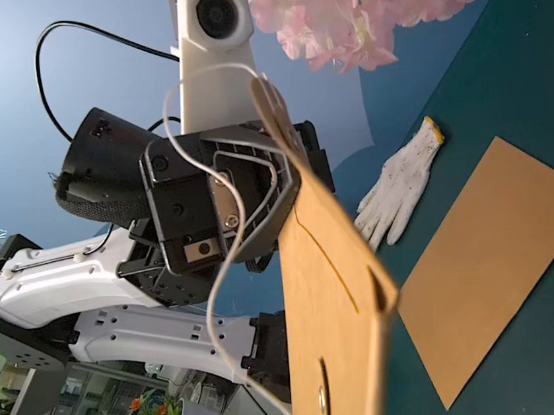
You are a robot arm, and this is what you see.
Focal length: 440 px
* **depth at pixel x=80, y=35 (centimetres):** 71.4
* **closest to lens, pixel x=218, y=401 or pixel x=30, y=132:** pixel x=30, y=132
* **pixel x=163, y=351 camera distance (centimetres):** 53.3
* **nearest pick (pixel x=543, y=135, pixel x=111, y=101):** pixel x=543, y=135
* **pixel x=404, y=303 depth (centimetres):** 55.0
